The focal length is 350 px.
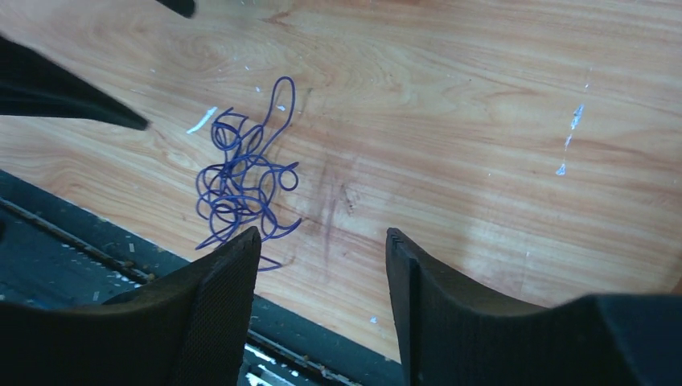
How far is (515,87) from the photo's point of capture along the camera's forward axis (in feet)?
0.690

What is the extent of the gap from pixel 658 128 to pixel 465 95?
10.3cm

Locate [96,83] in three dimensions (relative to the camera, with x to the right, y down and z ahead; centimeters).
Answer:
(-22.5, -10.1, 32.0)

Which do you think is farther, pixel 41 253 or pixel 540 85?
pixel 41 253

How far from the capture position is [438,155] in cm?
22.2

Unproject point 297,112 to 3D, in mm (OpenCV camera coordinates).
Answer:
(-29, -58, 254)

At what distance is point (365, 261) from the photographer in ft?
0.764

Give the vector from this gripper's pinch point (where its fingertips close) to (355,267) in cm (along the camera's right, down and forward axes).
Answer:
(1.8, 3.2, 8.6)

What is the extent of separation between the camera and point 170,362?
2.65 inches

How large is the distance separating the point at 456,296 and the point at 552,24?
0.680 ft

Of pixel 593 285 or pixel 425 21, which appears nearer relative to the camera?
pixel 593 285

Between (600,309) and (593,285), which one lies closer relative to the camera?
(600,309)

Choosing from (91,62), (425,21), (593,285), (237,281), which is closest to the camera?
(237,281)

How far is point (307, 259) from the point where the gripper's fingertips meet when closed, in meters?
0.102

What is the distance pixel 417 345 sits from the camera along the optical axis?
9.1 centimetres

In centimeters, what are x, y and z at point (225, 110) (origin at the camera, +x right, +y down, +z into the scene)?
(-8.9, -6.4, 27.4)

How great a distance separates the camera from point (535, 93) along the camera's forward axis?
207 mm

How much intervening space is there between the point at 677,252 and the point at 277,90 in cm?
26.3

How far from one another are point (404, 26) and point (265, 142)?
0.128 m

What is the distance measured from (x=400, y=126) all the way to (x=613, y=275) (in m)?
0.148

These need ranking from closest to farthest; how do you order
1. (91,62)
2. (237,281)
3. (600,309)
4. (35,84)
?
1. (600,309)
2. (237,281)
3. (35,84)
4. (91,62)

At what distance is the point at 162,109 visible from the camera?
0.964 ft

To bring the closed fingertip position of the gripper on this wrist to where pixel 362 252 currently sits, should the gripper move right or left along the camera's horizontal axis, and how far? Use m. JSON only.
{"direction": "right", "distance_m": 0.022}

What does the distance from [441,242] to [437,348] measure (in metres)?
0.152

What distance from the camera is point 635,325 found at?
0.104 ft

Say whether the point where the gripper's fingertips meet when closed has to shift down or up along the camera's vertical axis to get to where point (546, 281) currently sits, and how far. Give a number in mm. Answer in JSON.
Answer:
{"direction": "down", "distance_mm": 33}

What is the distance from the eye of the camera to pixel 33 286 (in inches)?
12.93
